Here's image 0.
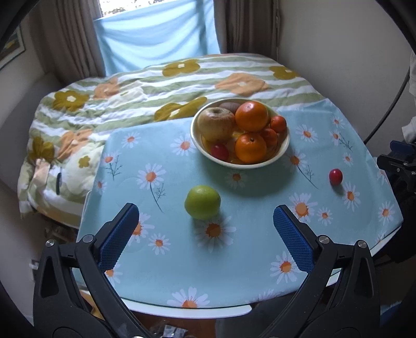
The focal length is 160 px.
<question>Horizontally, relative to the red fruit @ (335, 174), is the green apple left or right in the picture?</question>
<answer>left</answer>
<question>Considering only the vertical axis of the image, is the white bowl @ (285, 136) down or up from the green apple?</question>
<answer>up</answer>
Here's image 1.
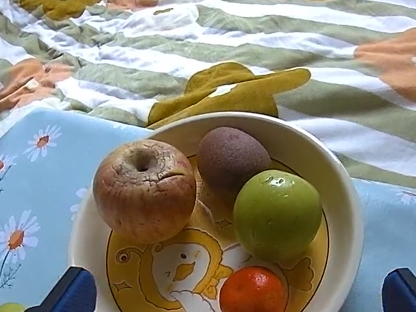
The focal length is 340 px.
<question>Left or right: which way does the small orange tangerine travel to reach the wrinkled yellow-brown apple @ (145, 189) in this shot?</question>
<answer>left</answer>
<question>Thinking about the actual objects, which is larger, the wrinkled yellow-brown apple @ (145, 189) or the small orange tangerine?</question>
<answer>the wrinkled yellow-brown apple</answer>
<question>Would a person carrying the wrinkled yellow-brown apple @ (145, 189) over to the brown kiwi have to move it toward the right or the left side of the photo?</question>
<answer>right</answer>
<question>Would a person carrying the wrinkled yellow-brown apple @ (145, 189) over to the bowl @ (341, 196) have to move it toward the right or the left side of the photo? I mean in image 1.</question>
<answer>right</answer>
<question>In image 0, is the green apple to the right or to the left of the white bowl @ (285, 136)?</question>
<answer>left</answer>
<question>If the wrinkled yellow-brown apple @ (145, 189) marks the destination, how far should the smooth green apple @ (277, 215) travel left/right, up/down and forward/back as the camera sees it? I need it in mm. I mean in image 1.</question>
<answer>left: 77 millimeters, up: 14 millimeters, forward: 9 millimeters</answer>
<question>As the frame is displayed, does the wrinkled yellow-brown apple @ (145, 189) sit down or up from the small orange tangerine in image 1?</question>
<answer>up</answer>
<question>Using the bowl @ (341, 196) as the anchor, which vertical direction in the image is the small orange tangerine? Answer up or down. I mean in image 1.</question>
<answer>down</answer>
